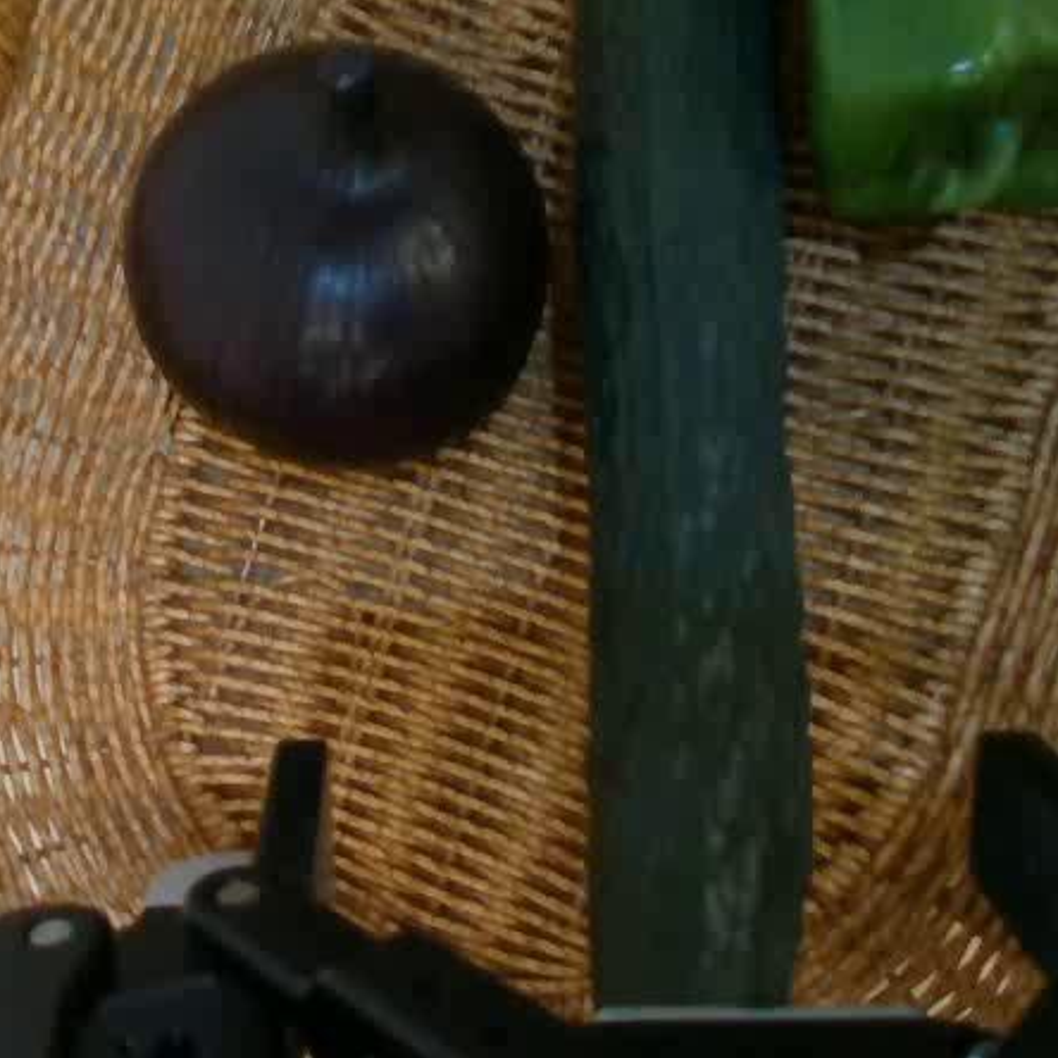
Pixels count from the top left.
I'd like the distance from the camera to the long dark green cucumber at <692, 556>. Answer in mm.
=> Depth: 241 mm.
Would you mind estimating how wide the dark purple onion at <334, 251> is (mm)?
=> Around 79 mm across.
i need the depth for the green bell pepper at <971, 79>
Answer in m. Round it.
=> The depth is 0.23 m.
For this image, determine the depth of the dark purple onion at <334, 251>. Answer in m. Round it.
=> Estimated at 0.25 m.
